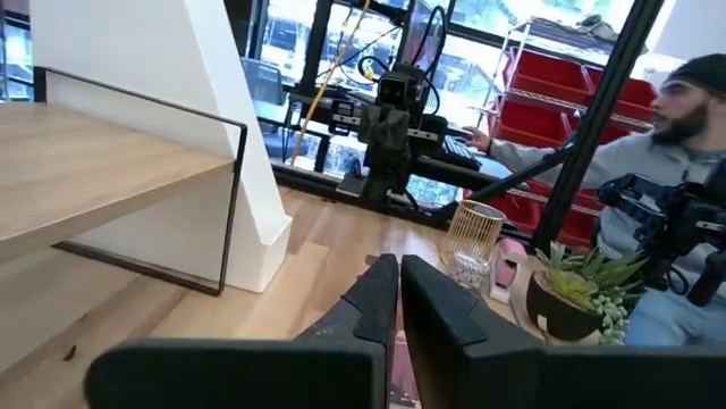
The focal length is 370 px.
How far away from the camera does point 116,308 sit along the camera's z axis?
330 mm

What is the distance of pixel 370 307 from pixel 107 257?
423mm

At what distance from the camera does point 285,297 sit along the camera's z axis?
15.86 inches

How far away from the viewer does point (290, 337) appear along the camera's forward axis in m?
0.348

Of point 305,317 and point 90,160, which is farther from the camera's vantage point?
point 305,317

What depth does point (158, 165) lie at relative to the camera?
27.1cm

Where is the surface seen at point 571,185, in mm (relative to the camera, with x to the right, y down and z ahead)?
(421, -46, 750)

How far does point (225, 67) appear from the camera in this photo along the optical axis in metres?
0.386

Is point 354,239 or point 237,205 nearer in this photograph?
point 237,205

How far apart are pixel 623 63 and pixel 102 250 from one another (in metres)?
0.860

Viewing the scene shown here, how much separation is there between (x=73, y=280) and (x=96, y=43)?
9.00 inches

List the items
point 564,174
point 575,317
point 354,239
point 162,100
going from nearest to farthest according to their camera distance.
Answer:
1. point 162,100
2. point 575,317
3. point 354,239
4. point 564,174

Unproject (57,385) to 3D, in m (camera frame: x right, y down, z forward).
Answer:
(-0.214, 0.123, 0.252)

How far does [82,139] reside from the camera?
280mm

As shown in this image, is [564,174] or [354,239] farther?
[564,174]

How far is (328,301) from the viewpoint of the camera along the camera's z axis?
0.414 m

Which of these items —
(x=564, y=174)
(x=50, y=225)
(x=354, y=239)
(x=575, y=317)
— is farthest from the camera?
(x=564, y=174)

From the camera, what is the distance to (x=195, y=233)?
39.6cm

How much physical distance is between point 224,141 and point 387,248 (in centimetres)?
30.9

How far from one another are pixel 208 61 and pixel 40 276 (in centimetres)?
25.7

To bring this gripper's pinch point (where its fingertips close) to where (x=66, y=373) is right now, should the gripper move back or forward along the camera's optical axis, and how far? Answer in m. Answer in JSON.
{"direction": "forward", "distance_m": 0.152}

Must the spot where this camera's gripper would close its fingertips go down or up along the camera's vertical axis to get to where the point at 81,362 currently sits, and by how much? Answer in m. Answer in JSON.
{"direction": "down", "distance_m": 0.097}

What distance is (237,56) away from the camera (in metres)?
0.422

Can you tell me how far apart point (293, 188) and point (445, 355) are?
0.689m

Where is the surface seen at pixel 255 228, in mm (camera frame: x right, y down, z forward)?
(-119, 22, 396)

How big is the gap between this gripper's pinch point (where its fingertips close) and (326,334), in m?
0.051

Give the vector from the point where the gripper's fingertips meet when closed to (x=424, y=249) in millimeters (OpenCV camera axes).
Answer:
(86, 49, 497)
